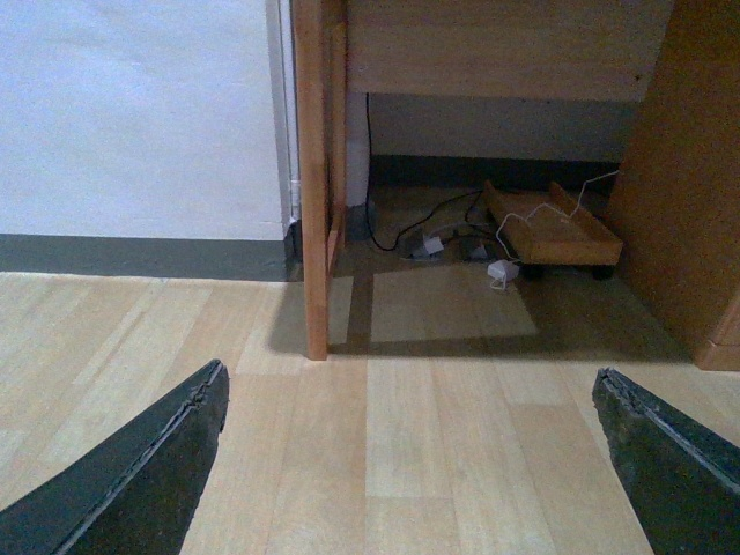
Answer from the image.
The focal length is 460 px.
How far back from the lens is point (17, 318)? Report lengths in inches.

37.3in

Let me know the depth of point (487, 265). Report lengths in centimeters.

121.4cm

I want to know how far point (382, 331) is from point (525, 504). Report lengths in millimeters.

429mm

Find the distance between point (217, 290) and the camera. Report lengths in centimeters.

106.7cm

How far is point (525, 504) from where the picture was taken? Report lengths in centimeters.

62.3cm

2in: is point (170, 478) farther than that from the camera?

Yes

